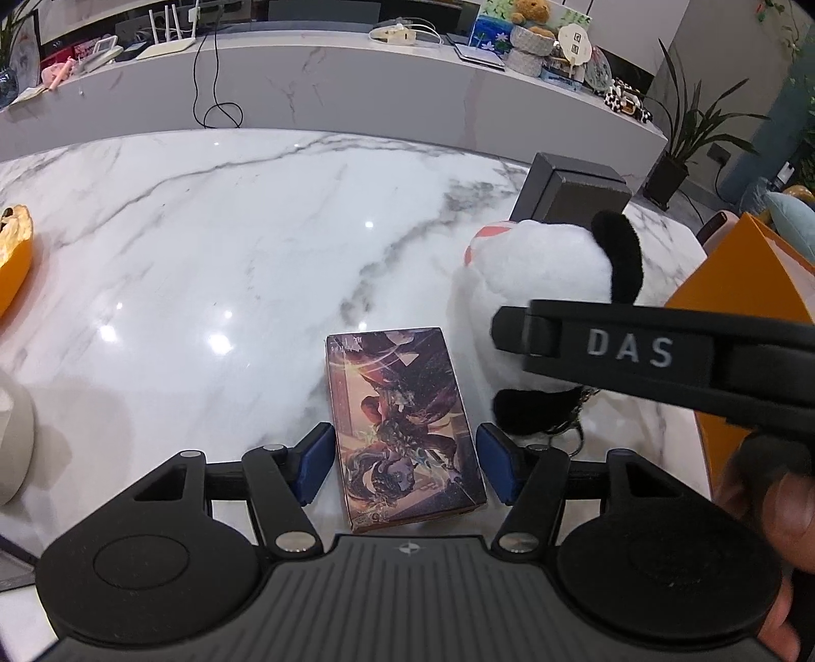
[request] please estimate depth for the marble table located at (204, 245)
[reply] Roughly 220 mm
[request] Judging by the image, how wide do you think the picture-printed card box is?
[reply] Roughly 50 mm
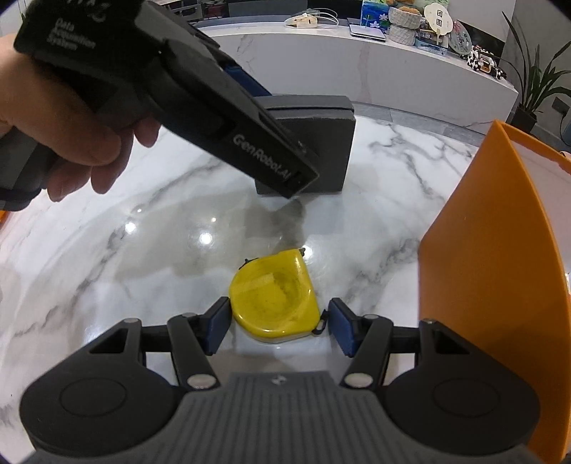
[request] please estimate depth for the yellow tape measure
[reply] Roughly 130 mm
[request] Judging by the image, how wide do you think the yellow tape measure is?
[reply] Roughly 41 mm
